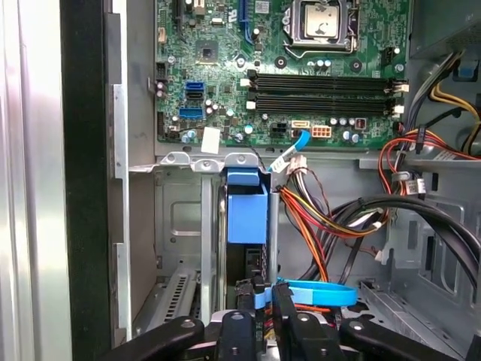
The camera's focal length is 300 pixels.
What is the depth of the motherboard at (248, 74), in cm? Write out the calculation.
Actual span ~ 24.3 cm
Edge pixels: (156, 74), (403, 74)
Span in the image = 403 - 156 = 247 px
Depth = focal length * actual span / span in the image = 300 * 24.3 / 247 = 29.5 cm
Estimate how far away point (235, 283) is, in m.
0.165
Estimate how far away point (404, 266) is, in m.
0.268
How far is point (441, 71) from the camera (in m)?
0.280
